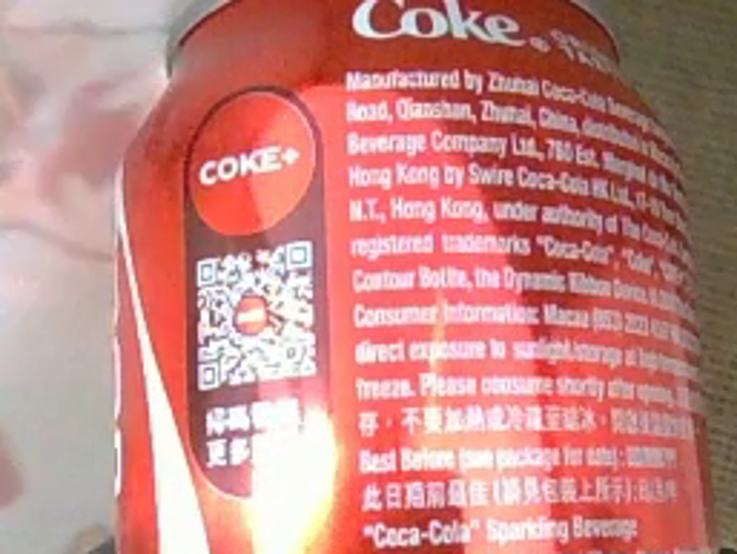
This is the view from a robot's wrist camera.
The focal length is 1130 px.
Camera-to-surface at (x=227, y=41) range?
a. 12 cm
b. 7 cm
a
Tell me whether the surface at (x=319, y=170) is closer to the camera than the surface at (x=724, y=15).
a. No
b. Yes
b
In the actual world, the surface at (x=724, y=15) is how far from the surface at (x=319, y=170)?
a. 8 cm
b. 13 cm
b
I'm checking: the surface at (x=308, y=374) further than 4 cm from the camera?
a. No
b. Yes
b
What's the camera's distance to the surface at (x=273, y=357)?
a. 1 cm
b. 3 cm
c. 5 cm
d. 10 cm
d
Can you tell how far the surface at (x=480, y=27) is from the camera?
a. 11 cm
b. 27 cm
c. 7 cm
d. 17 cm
a
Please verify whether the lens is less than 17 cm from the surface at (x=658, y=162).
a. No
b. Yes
b
